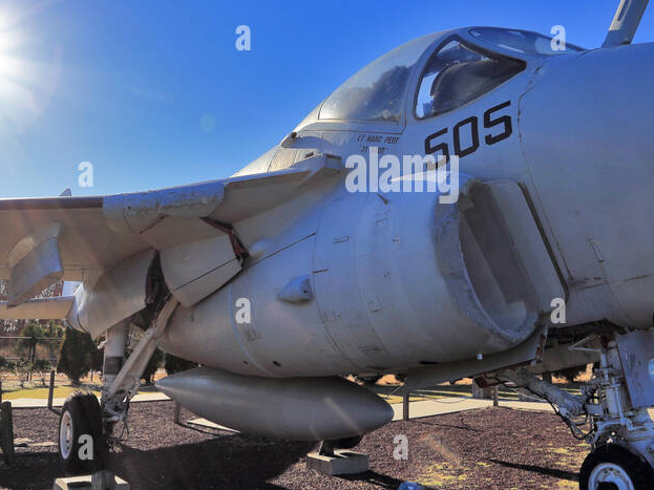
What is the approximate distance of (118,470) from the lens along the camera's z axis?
30.8ft

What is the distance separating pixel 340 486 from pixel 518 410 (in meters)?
9.12

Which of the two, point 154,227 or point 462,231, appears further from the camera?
point 154,227

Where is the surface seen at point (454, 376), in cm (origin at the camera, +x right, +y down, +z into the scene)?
(96, 98, 475)

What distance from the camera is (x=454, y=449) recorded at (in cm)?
1003

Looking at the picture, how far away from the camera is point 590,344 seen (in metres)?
4.48

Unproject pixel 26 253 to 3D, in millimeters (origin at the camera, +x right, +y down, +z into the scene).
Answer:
(-2946, 71, 6780)

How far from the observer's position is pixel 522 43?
476cm

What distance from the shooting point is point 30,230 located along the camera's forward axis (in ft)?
21.6

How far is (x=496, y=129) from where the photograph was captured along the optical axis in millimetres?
4220

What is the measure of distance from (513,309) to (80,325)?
21.7 feet

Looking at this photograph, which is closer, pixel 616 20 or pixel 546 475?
pixel 616 20

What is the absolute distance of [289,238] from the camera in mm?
5328

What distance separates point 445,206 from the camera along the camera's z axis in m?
3.97

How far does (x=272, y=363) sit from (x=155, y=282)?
6.74 feet

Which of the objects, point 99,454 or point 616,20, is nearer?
point 616,20

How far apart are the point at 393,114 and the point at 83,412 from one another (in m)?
4.99

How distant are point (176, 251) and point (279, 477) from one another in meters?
3.63

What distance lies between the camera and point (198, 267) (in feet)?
20.6

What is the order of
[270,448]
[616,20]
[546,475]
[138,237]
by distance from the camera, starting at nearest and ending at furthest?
[616,20] < [138,237] < [546,475] < [270,448]

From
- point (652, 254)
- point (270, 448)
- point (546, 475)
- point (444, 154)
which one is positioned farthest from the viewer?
point (270, 448)

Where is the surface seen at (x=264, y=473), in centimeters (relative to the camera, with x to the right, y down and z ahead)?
(-80, 306, 886)

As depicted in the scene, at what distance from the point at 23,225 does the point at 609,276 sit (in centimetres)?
539
